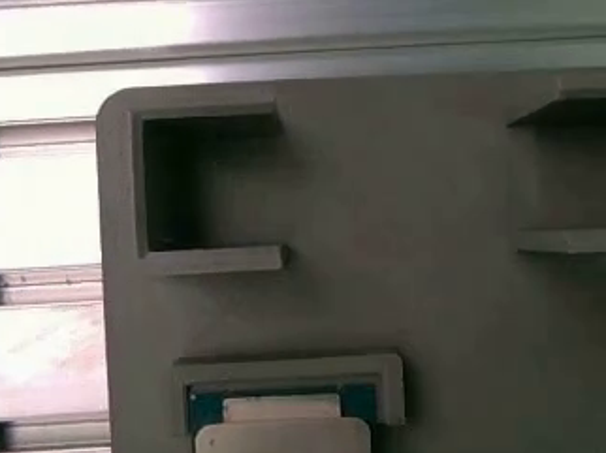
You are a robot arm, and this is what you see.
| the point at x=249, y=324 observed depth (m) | 0.196 |
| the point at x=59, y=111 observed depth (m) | 0.202 |
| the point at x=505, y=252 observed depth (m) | 0.197 |
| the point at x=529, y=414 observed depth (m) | 0.198 |
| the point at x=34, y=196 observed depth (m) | 0.201 |
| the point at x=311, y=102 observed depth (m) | 0.196 |
